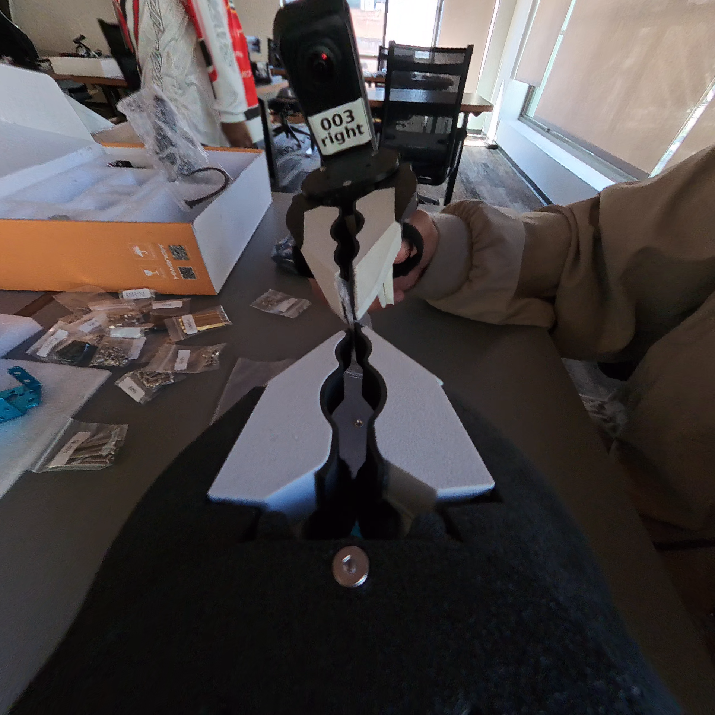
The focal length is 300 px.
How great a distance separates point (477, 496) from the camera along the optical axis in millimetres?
65

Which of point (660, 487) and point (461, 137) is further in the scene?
point (461, 137)

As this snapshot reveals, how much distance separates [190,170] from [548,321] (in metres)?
0.547

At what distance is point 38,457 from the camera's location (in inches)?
8.63

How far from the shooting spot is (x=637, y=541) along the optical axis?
0.658 feet

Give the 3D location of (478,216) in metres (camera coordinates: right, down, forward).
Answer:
(0.127, -0.148, 0.315)

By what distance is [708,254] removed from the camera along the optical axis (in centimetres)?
25.2

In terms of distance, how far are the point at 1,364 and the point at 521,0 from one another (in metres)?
6.361

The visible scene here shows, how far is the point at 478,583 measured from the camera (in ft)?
0.156

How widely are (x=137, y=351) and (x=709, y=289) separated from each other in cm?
53.6

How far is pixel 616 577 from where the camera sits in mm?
186

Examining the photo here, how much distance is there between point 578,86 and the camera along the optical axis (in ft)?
8.744

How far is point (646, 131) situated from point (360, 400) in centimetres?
293.2

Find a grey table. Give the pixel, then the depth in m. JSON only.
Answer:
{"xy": [483, 367], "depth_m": 0.306}

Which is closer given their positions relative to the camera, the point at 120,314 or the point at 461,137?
the point at 120,314

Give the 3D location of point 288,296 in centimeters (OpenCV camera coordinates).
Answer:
(-8.7, -7.6, 37.6)

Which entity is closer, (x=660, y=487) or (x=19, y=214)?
(x=660, y=487)

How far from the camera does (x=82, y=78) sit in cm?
193.4
